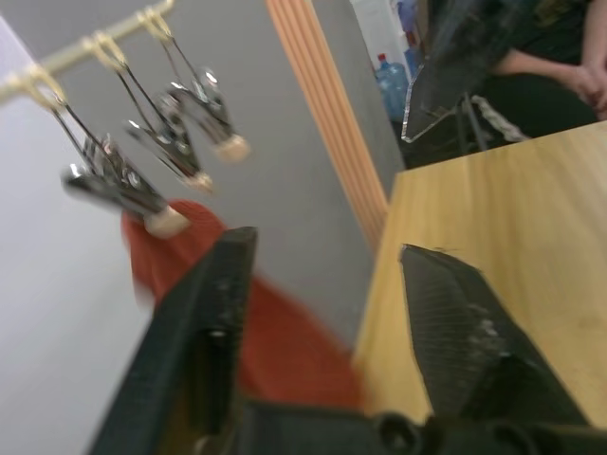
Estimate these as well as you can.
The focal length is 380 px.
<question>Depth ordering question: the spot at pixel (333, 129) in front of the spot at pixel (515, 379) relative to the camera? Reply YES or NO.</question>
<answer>NO</answer>
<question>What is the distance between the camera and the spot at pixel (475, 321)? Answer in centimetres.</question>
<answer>6.8 cm, roughly.</answer>
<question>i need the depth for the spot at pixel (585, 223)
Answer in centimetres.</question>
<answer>Maybe 32.1 cm.</answer>
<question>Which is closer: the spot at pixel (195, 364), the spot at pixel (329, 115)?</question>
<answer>The spot at pixel (195, 364) is closer.</answer>
